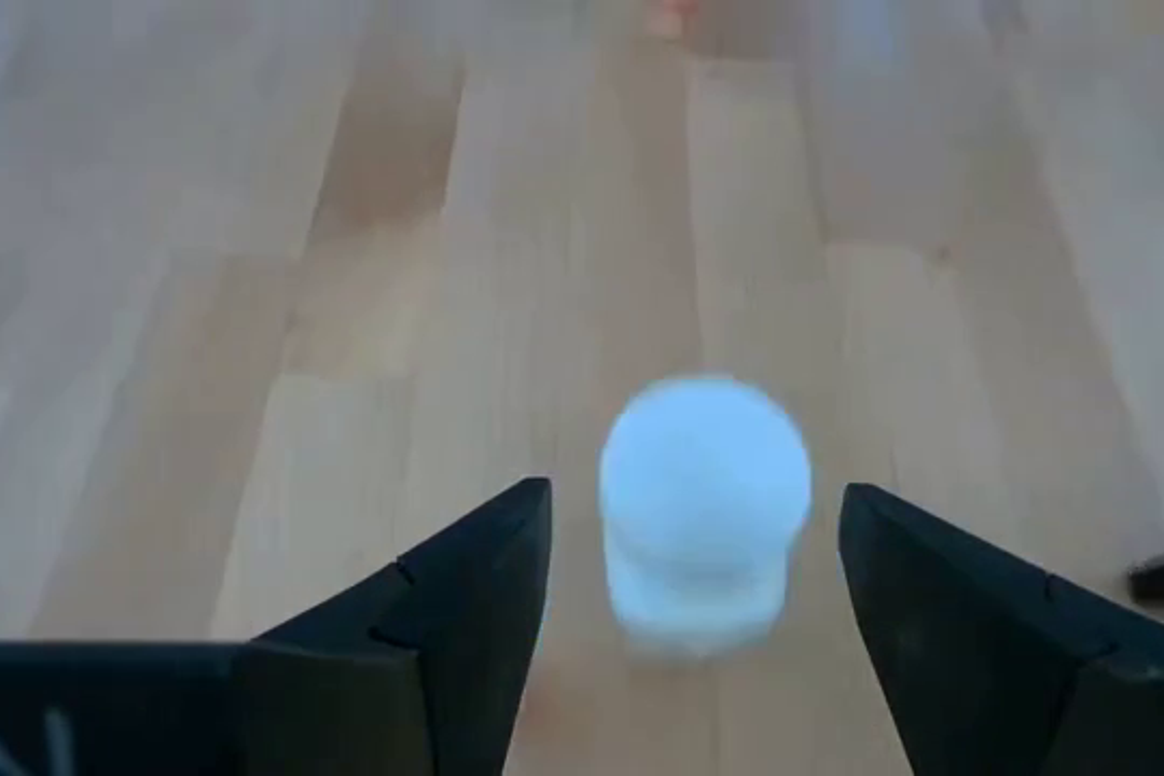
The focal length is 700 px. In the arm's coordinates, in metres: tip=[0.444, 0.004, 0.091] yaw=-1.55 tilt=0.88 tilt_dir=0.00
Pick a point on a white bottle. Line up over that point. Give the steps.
White bottle: at (703, 509)
Going straight down, the gripper lands at: (693, 538)
Error right in the picture ~ 0.002 m
Error up in the picture ~ 0.005 m
Picture right, in the arm's axes = (cos(yaw), sin(yaw)) = (cos(-1.55), sin(-1.55)) = (0.021, -1.000)
Picture up, in the arm's axes = (-sin(yaw), cos(yaw)) = (1.000, 0.021)
Move = error right * picture right + error up * picture up = 0.002 * (0.021, -1.000) + 0.005 * (1.000, 0.021) = (0.005, -0.002) m
New position = tip + move = (0.444, 0.004) + (0.005, -0.002) = (0.449, 0.002) m
Length of the move = sqrt(0.005**2 + (-0.002)**2) = 0.005 m
Already lined up (within 0.02 m)? 0.005 < 0.02, so yes
